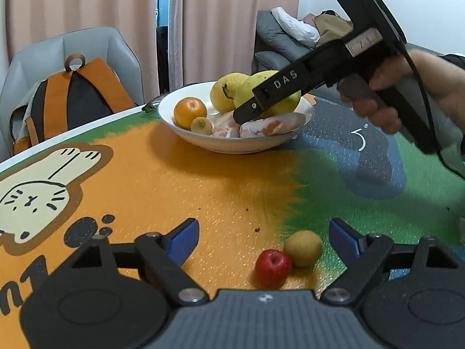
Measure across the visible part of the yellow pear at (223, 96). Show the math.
Actual size ≈ 5.8 cm
Endpoints: (217, 110), (235, 72)
Size in pixels = √((235 − 217)² + (110 − 72)²) = 42 px
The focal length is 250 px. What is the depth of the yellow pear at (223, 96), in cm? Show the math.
Depth = focal length × actual size ÷ size in pixels = 250 × 5.8 ÷ 42 = 34.5 cm
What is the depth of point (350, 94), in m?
0.226
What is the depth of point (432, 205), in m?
0.235
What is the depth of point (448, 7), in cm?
142.2
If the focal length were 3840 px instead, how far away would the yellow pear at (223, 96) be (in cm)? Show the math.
Depth = focal length × actual size ÷ size in pixels = 3840 × 5.8 ÷ 42 = 530.3 cm
